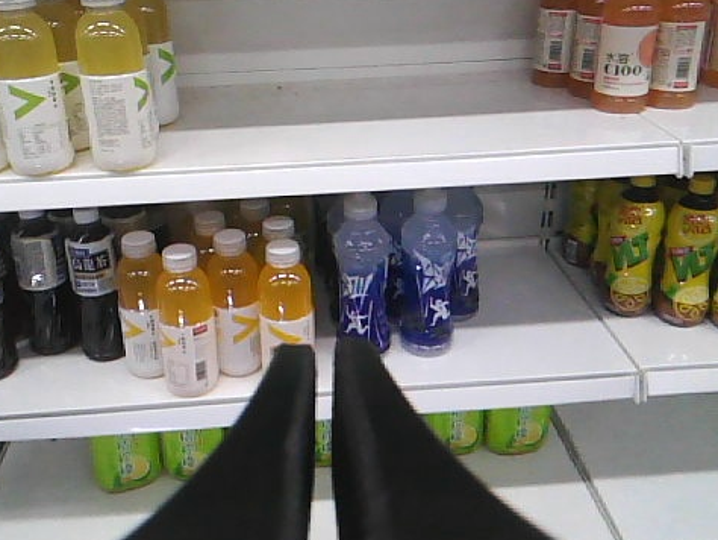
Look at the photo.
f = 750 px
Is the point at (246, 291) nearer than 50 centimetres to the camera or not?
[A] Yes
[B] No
B
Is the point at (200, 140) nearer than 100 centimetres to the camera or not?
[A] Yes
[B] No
A
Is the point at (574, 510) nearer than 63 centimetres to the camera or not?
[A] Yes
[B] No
B
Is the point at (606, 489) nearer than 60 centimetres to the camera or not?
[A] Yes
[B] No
B
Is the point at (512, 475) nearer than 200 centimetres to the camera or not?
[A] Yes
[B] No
A
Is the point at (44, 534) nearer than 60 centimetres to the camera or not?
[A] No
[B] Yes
A
